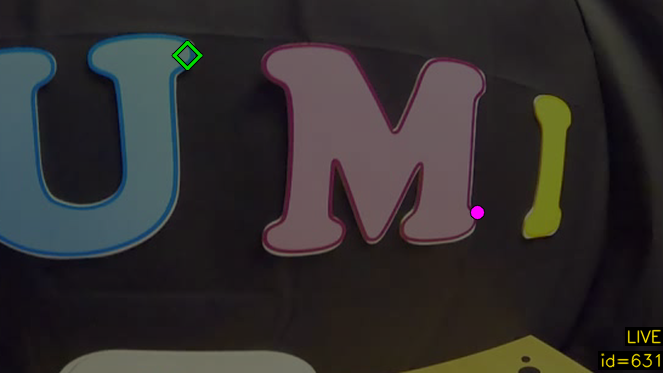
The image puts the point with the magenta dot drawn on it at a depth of 0.623 m.
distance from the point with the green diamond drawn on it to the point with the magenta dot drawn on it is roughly 0.511 m
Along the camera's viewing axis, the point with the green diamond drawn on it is 0.419 m out.
